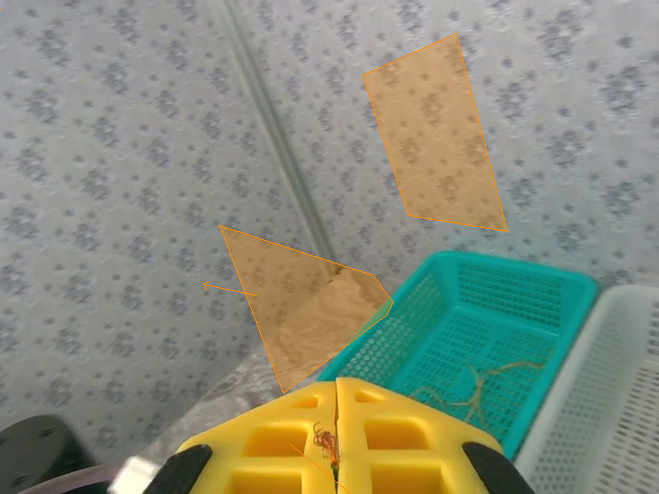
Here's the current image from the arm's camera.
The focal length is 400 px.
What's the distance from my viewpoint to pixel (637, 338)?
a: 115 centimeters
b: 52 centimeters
b
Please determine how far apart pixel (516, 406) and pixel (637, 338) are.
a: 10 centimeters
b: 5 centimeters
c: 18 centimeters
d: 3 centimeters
c
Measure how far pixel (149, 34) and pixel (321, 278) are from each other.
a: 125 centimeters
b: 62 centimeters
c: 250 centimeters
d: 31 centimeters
b
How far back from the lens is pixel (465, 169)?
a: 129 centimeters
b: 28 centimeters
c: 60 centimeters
c
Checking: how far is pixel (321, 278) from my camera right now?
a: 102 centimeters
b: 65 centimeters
a
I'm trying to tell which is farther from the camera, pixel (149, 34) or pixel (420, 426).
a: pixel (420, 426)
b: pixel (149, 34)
b
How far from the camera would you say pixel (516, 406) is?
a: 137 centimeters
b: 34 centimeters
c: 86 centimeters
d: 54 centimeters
d
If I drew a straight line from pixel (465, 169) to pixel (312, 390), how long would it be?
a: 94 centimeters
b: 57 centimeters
b
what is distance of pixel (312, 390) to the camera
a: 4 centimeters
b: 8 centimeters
b
